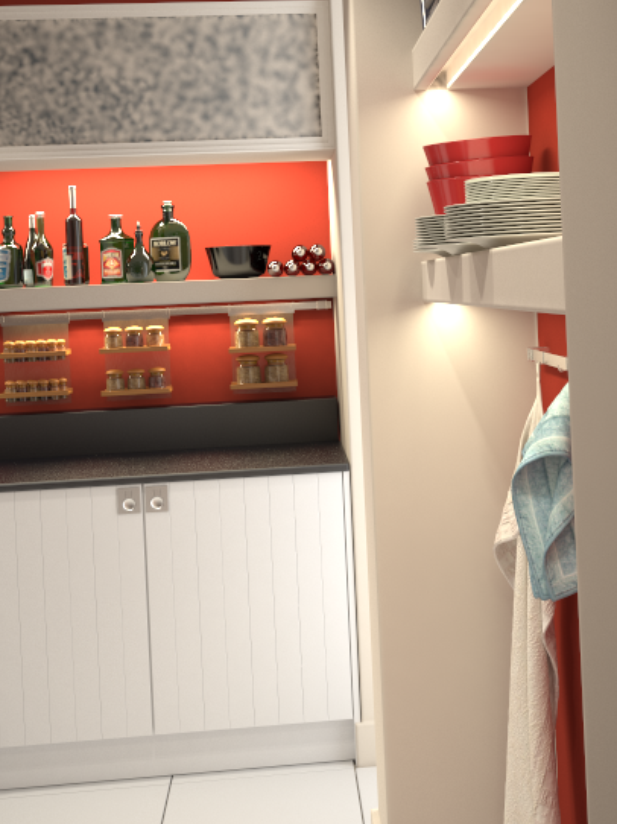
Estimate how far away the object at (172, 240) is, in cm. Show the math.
Endpoints: (168, 200), (168, 281)
True span: about 30.6 cm
Apparent span = 281 - 200 = 81 px
Focal length: about 1350 px
Depth = focal length * true span / apparent span = 1350 * 30.6 / 81 = 510.0 cm
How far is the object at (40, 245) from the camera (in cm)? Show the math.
Endpoints: (40, 211), (39, 285)
True span: about 27.7 cm
Apparent span = sqrt((40 - 39)^2 + (285 - 211)^2) = 74 px
Depth = focal length * true span / apparent span = 1350 * 27.7 / 74 = 505.3 cm
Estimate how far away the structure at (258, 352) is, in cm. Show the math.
Endpoints: (262, 305), (262, 391)
True span: about 33.2 cm
Apparent span = 391 - 305 = 86 px
Depth = focal length * true span / apparent span = 1350 * 33.2 / 86 = 521.2 cm
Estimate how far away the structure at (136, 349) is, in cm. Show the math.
Endpoints: (136, 310), (136, 398)
True span: about 33.8 cm
Apparent span = 398 - 310 = 88 px
Depth = focal length * true span / apparent span = 1350 * 33.8 / 88 = 518.5 cm
